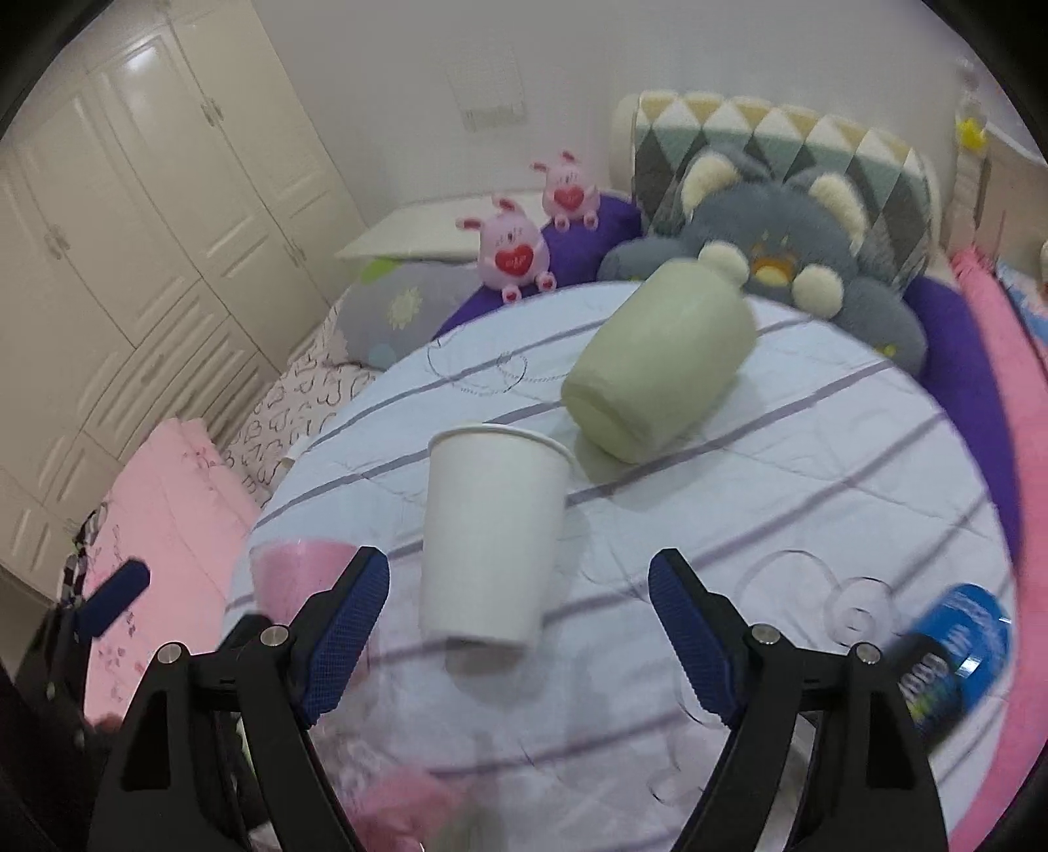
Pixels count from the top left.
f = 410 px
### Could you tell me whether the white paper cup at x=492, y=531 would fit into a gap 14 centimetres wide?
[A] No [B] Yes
[B]

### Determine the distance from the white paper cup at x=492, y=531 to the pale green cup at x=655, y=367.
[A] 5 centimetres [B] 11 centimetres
[B]

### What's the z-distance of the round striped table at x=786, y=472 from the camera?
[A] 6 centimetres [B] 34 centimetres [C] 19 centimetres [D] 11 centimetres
[C]

